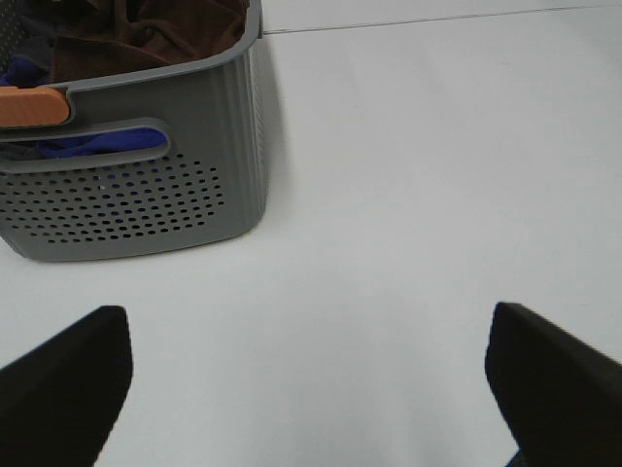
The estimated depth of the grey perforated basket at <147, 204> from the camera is 15.0 inches.
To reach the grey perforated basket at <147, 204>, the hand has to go left.
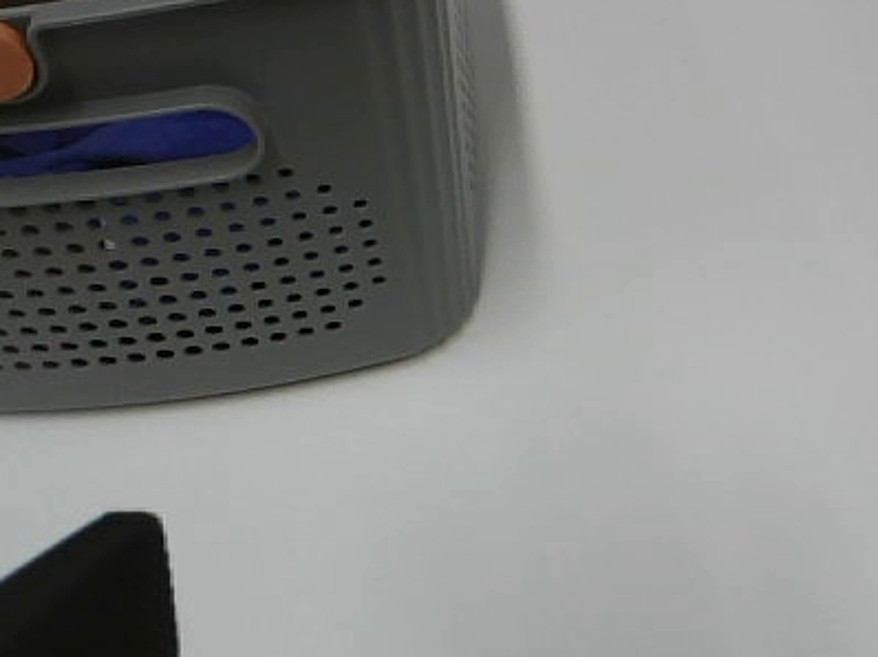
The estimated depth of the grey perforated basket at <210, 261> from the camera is 14.7 inches.
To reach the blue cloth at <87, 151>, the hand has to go left.
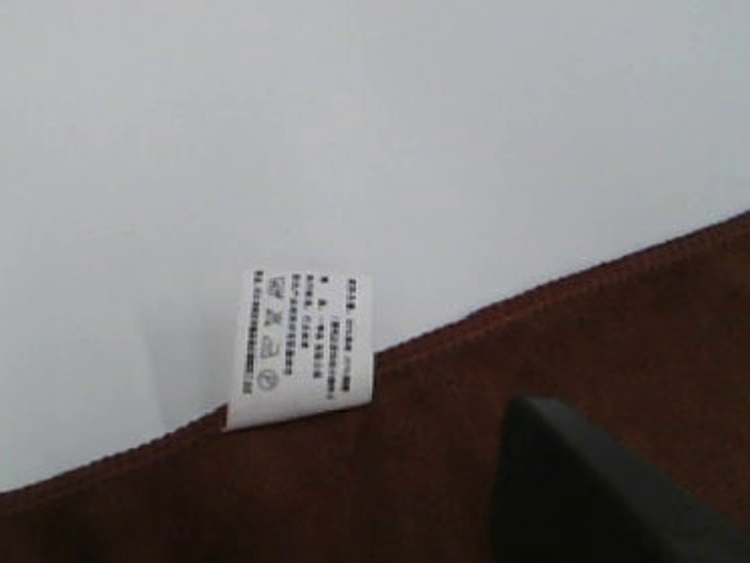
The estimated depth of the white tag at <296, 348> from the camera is 8.2 inches.
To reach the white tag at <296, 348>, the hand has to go right.
